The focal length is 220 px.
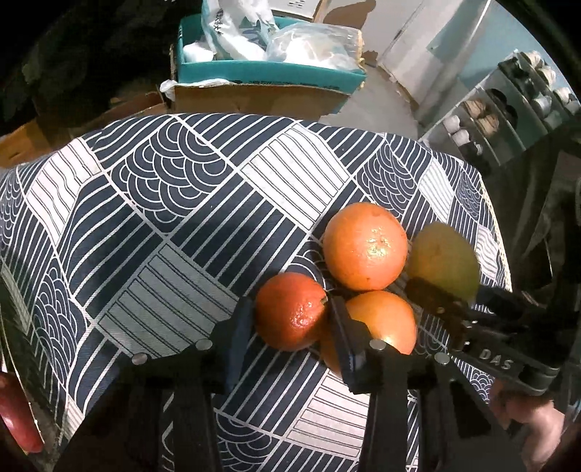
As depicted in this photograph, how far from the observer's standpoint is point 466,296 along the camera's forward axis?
0.428ft

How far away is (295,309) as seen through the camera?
0.108 metres

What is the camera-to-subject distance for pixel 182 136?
0.465ft

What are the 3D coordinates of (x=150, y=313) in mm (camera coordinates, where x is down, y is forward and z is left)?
(41, 110, 83)

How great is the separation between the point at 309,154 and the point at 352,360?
15.8cm

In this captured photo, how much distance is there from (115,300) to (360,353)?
0.430ft

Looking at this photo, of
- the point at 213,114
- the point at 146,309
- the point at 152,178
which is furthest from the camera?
the point at 213,114

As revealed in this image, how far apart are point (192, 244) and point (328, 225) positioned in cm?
9.1

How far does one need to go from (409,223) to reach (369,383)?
0.201m

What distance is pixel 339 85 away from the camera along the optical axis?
0.339 m

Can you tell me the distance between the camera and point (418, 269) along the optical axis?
5.64 inches

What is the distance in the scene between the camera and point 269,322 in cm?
11.0

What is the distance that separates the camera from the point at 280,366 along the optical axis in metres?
0.136

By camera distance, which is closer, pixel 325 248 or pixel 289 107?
pixel 325 248

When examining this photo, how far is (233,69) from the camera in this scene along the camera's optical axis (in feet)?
0.802

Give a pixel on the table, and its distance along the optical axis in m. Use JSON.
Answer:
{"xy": [153, 203], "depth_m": 0.129}

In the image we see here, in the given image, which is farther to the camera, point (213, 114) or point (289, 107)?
point (289, 107)

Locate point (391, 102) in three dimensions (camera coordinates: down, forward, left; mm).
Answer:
(-876, 1065, -633)
